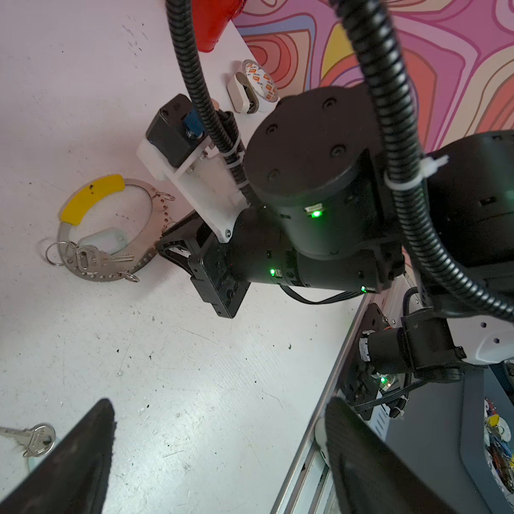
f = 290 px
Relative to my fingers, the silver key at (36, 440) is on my left.
